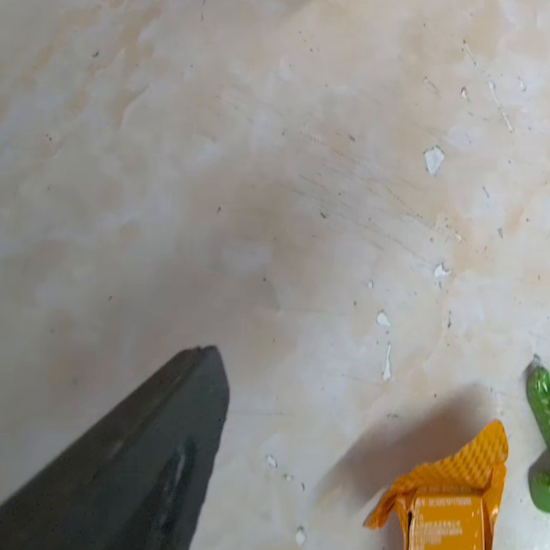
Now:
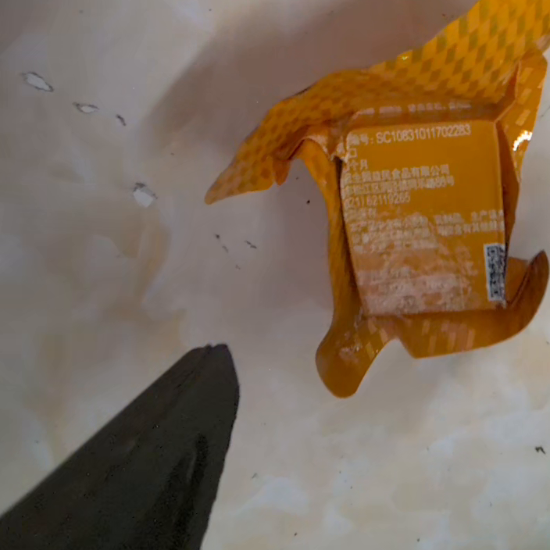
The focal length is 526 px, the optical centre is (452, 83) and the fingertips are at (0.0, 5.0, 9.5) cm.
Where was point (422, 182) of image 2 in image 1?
[447, 531]
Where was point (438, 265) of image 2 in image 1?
out of view
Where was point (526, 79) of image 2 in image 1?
[497, 476]
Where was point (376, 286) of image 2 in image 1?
out of view
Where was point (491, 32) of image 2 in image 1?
[481, 450]
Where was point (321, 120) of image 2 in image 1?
[403, 491]
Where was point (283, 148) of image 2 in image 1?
[385, 505]
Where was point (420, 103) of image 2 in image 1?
[448, 486]
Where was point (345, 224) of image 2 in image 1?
out of view
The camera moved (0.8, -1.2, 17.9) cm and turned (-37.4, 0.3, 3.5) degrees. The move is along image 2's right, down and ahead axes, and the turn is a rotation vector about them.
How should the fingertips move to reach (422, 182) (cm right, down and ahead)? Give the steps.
In image 1: (447, 531)
Lens distortion: small, but non-square pixels can throw off triangulation
Depth by eye: about 10.4 cm
Right of the camera: about -0.6 cm
Down from the camera: about 1.8 cm
From the fingertips = (right, down, depth) - fingertips = (-0.6, 1.8, 10.4) - (0.0, 5.0, 9.5) = (-0.6, -3.2, 0.9) cm
If I closed now, would that point be between the fingertips? no
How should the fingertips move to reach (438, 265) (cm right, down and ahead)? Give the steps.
In image 1: out of view, so can't triangulate
Depth by eye: about 10.9 cm
Right of the camera: about -0.3 cm
Down from the camera: about 3.5 cm
From the fingertips = (right, down, depth) - fingertips = (-0.3, 3.5, 10.9) - (0.0, 5.0, 9.5) = (-0.3, -1.5, 1.4) cm
If I closed now, would that point be between the fingertips? no
